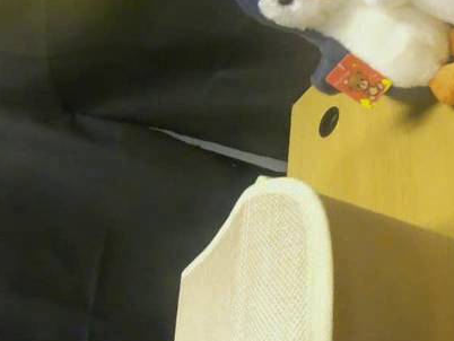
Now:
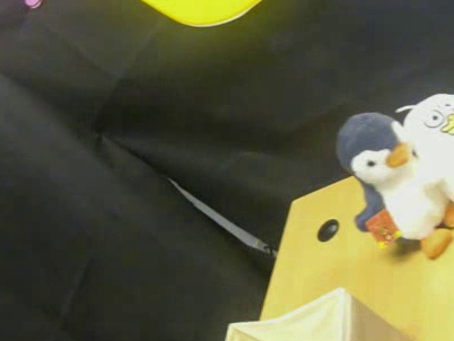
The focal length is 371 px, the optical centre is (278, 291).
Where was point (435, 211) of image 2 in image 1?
[425, 38]
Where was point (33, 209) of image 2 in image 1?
[30, 208]
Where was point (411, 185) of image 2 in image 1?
[368, 14]
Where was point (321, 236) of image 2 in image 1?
[323, 130]
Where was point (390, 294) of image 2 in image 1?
[412, 173]
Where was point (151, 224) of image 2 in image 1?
[157, 181]
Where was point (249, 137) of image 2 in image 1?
[206, 55]
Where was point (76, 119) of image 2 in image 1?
[40, 109]
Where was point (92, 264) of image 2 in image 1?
[106, 242]
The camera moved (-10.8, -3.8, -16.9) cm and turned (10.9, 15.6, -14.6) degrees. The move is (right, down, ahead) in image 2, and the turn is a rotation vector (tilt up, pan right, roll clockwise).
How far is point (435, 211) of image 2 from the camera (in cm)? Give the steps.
In image 1: (425, 38)
Lens distortion: too large to triangulate
Depth ≈ 46.2 cm
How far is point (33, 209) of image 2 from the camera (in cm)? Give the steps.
In image 1: (30, 208)
Lens distortion: too large to triangulate
Depth ≈ 78.1 cm
